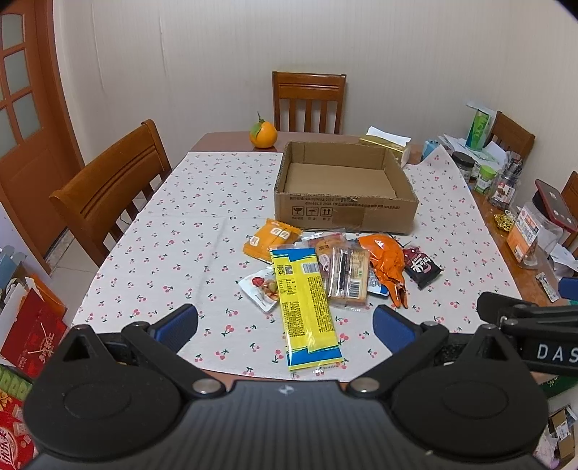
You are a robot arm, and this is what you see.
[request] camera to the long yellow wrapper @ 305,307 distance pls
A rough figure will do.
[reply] approx. 339 mm
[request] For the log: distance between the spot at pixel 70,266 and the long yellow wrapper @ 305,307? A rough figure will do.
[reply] approx. 1800 mm
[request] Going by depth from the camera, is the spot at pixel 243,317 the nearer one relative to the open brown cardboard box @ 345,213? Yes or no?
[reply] yes
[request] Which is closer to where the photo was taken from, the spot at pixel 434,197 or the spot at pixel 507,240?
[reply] the spot at pixel 507,240
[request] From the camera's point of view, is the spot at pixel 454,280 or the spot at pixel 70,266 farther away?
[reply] the spot at pixel 70,266
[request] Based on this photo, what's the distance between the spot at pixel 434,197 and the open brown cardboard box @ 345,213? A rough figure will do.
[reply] approx. 293 mm
